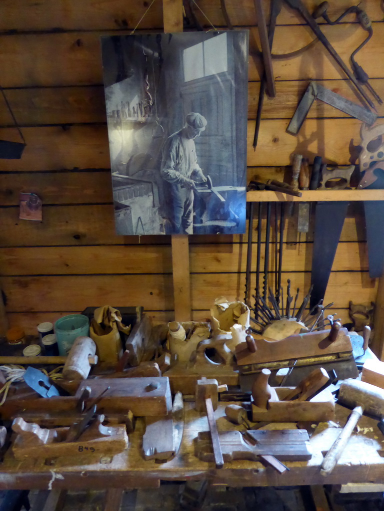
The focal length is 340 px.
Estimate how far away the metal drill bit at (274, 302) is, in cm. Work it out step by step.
Opposite edges: (268, 288), (280, 319)
Physical size ≈ 15.8 cm
Size in pixels = √((280 - 268)² + (319 - 288)²) = 33 px
Depth = focal length × physical size / size in pixels = 340 × 15.8 / 33 = 162.8 cm
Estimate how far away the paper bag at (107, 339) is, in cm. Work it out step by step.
Opposite edges: (109, 305), (109, 366)
Physical size ≈ 23.5 cm
Size in pixels = 366 - 305 = 61 px
Depth = focal length × physical size / size in pixels = 340 × 23.5 / 61 = 131.0 cm
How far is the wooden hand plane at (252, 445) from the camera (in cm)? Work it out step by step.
Opposite edges: (194, 445), (308, 445)
Physical size ≈ 31.0 cm
Size in pixels = 308 - 194 = 114 px
Depth = focal length × physical size / size in pixels = 340 × 31.0 / 114 = 92.5 cm
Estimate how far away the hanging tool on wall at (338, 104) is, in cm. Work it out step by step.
Opposite edges: (292, 115), (376, 115)
Physical size ≈ 35.8 cm
Size in pixels = 376 - 292 = 84 px
Depth = focal length × physical size / size in pixels = 340 × 35.8 / 84 = 144.9 cm
